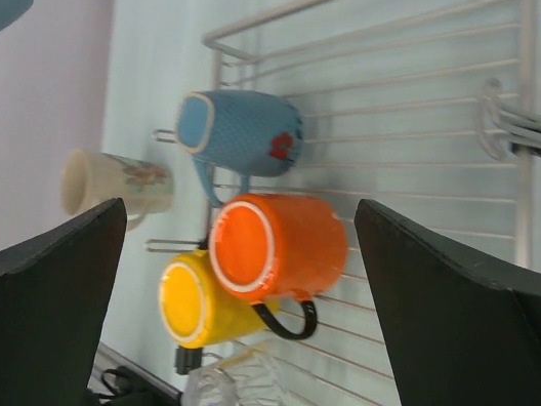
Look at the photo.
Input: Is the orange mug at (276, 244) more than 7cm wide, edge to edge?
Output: Yes.
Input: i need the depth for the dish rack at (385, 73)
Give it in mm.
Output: Around 378mm.
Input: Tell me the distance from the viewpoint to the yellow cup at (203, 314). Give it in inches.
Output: Around 13.2in.
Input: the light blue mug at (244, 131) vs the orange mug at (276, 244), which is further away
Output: The light blue mug.
